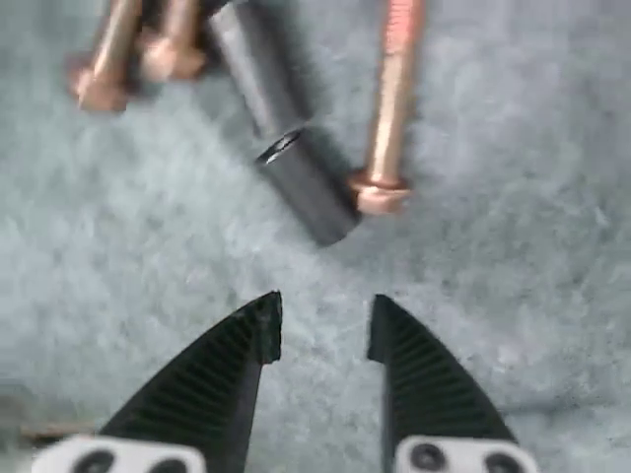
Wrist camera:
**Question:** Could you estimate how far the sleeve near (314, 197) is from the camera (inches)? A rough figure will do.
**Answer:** about 5 inches

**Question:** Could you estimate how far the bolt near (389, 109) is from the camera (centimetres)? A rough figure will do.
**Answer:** about 13 centimetres

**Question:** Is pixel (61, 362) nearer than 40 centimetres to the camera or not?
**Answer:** yes

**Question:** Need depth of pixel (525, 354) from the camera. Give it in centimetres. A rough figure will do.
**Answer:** about 17 centimetres

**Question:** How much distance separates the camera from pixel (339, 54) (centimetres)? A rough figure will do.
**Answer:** about 13 centimetres

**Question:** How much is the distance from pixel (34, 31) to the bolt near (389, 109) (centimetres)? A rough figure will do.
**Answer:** about 11 centimetres

